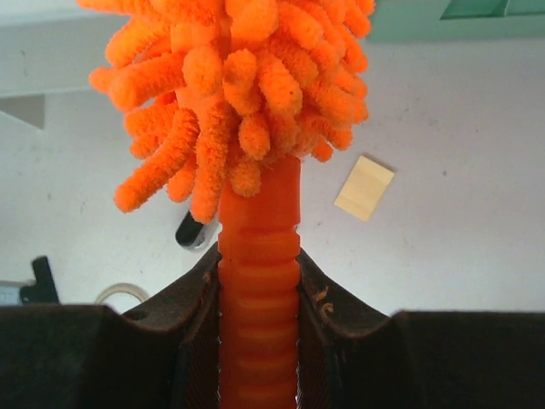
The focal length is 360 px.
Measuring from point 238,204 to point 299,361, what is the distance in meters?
0.048

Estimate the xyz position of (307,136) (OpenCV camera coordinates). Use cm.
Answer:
(0.9, -1.8, 9.8)

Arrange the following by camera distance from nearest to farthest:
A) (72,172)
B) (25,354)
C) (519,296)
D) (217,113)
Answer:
(25,354) → (217,113) → (519,296) → (72,172)

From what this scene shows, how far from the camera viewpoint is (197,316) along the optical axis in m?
0.077

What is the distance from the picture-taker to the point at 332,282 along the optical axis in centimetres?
10.2

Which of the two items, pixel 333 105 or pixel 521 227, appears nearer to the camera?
pixel 333 105

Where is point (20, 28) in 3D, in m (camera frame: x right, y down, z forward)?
(-0.301, -0.210, 0.425)

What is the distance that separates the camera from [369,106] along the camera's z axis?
0.507 metres

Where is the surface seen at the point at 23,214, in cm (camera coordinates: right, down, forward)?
(-37.4, 1.6, 52.9)

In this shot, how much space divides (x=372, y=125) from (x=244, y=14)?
45.1 centimetres

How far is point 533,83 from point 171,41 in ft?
1.848

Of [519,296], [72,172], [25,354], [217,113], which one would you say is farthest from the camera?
[72,172]

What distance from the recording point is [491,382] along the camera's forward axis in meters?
0.031

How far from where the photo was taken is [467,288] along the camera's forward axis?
468 mm

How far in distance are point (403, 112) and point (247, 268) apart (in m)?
0.464

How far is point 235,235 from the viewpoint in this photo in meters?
0.103

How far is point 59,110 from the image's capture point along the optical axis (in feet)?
1.787

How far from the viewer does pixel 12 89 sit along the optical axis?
41.8cm

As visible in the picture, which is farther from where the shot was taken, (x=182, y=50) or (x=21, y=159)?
(x=21, y=159)

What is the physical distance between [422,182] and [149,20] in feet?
1.515

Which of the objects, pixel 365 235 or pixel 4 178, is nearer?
pixel 365 235

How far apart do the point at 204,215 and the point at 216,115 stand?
24 mm

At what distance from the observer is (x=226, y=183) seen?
0.333 feet
